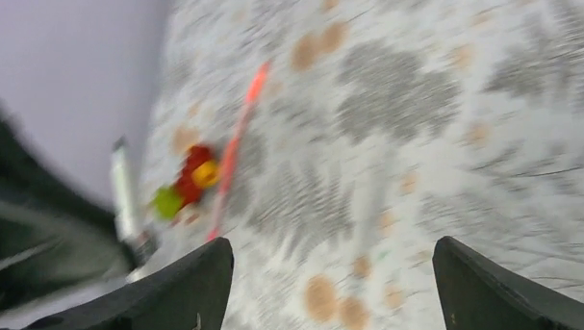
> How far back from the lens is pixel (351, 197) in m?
0.345
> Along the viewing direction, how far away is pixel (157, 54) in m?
0.792
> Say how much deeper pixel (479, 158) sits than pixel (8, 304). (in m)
0.060
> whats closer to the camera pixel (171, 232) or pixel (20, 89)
pixel (171, 232)
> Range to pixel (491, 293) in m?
0.089
